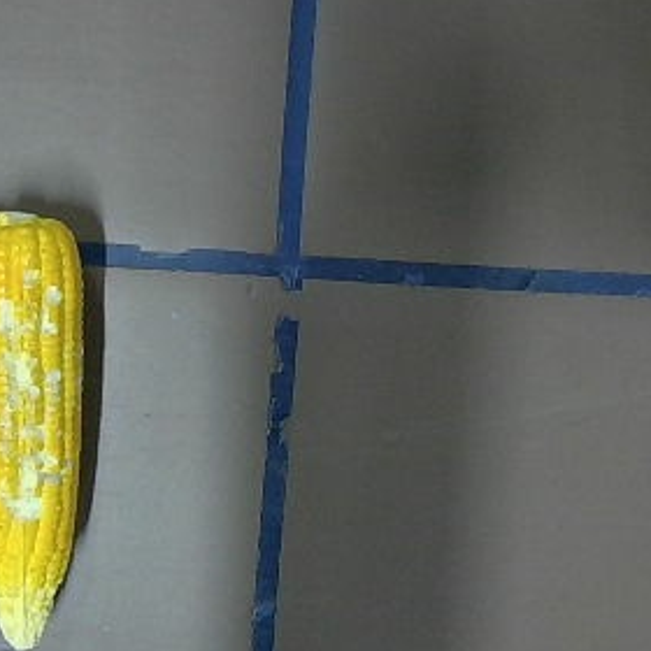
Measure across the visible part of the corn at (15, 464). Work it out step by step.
Real size: about 18.1 cm
Opposite edges: (15, 212), (15, 647)
Apparent size = 647 - 212 = 435 px
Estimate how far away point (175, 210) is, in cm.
44.5
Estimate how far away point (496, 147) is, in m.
0.444
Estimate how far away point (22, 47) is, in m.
0.430
